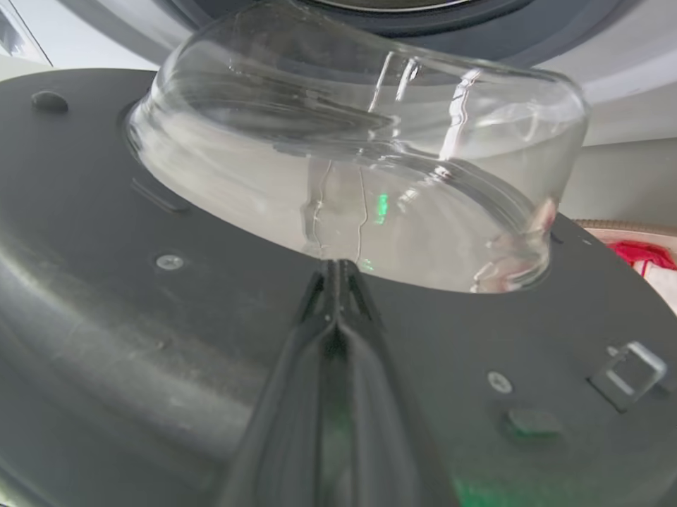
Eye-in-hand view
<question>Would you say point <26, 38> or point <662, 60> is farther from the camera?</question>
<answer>point <26, 38></answer>
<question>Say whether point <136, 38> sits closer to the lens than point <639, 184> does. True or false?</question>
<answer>true</answer>
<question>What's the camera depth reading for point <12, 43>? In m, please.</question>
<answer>0.329 m</answer>
